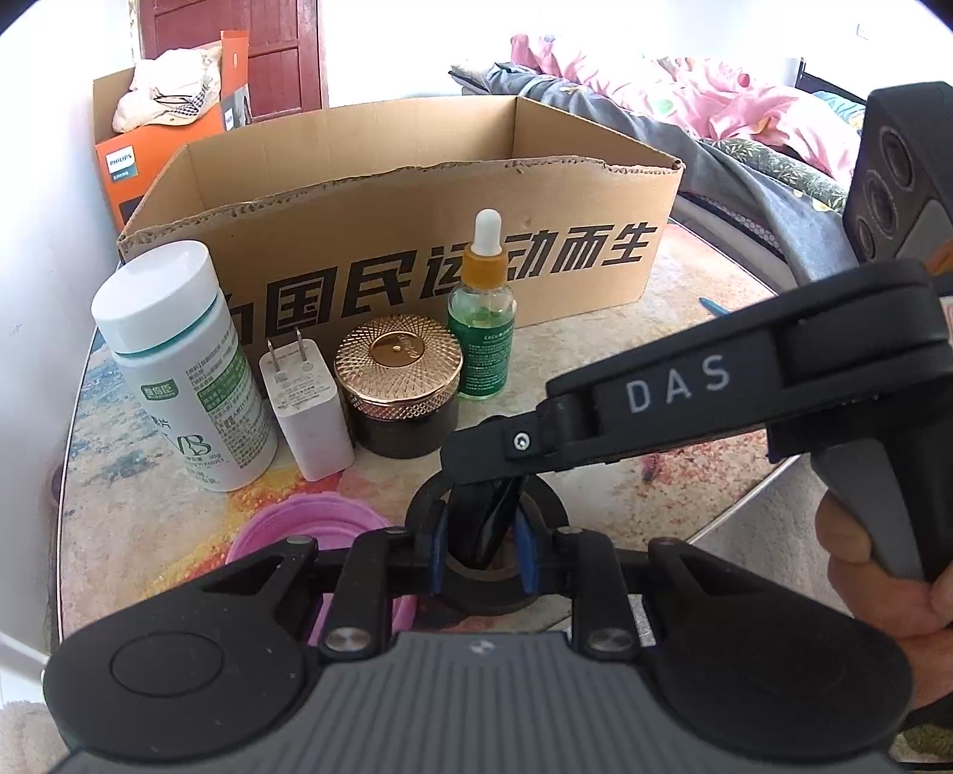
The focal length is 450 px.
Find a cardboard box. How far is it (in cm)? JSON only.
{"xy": [156, 146], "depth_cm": 82.0}
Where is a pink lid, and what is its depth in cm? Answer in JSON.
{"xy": [329, 517], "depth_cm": 16.7}
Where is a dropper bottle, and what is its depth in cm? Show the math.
Pixel: (481, 305)
Edge pixels: (448, 302), (515, 305)
Apparent span = √((515 − 448)² + (305 − 302)²) = 67 px
Physical span ≈ 3.1 cm
Depth = focal length × physical span ÷ apparent span = 450 × 3.1 ÷ 67 = 20.8 cm
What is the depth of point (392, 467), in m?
0.204
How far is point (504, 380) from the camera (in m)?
0.233
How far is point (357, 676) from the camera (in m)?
0.052
